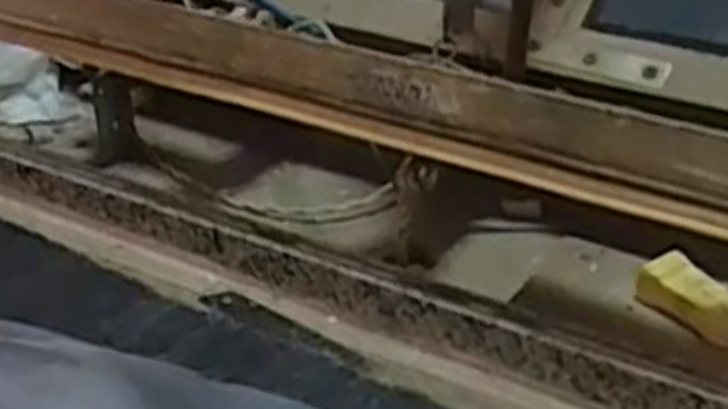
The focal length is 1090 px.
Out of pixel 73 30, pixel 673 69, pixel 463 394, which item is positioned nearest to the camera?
pixel 463 394

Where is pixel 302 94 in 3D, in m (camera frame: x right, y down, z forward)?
(-0.028, -0.050, 0.495)

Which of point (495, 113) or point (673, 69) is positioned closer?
point (495, 113)

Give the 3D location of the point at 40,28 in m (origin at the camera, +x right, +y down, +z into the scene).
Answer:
(-0.171, -0.093, 0.567)

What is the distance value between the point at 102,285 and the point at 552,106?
246mm

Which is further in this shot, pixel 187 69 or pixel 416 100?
pixel 187 69

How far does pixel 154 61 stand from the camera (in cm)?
53.2

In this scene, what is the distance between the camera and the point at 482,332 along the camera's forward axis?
0.48 metres

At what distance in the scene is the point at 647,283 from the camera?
1.628 ft

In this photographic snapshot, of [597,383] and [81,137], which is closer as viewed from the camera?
[597,383]

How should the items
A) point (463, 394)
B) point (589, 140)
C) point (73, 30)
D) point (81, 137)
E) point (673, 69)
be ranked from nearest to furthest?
point (589, 140) < point (463, 394) < point (73, 30) < point (673, 69) < point (81, 137)

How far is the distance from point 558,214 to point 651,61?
0.10 m

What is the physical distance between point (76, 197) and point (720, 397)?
34.2 cm

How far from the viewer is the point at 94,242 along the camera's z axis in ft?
1.90

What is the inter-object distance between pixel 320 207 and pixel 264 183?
2.41 inches

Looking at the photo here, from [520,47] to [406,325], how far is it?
0.20 m

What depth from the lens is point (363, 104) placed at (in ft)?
1.58

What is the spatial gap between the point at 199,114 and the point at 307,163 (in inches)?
3.87

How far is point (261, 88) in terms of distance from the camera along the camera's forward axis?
501mm

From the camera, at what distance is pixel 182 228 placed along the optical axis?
0.56 meters

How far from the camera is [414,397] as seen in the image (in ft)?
1.54

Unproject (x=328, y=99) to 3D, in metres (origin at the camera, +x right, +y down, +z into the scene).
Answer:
(-0.016, -0.047, 0.491)

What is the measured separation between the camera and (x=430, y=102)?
468 millimetres
